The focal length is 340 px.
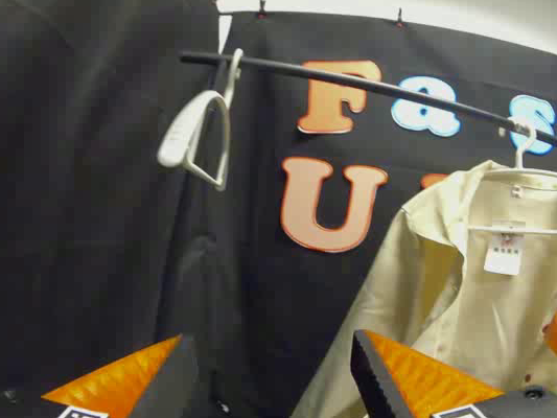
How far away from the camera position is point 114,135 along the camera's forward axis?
59.4 cm

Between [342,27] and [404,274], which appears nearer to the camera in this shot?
[404,274]

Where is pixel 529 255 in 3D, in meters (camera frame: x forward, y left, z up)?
(0.397, -0.377, -0.088)

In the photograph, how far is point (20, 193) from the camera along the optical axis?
0.361 meters

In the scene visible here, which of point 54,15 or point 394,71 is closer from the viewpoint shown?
point 54,15

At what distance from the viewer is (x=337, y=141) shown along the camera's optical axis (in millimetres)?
1061

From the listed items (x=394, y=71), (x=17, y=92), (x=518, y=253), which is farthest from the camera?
(x=394, y=71)

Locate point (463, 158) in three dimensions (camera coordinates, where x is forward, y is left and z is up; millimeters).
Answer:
(950, -598, 175)

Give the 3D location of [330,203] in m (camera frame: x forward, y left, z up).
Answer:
(1.054, -0.166, 0.019)

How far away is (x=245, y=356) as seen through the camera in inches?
42.91

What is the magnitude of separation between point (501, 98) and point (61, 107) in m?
1.257

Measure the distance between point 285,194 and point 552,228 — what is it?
0.808 metres

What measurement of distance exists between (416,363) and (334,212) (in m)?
0.944

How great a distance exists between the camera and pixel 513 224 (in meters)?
0.420

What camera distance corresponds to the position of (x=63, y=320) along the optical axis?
465 millimetres

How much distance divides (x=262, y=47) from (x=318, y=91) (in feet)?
1.060

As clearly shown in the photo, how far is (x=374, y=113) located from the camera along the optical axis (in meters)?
1.043

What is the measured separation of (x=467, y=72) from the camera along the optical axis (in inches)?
38.21

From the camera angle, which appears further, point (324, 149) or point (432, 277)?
point (324, 149)

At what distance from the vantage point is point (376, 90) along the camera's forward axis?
43.6 cm

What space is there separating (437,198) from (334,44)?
3.004ft

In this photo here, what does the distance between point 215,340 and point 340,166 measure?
0.798 meters

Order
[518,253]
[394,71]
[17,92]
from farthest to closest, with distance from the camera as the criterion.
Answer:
[394,71]
[518,253]
[17,92]
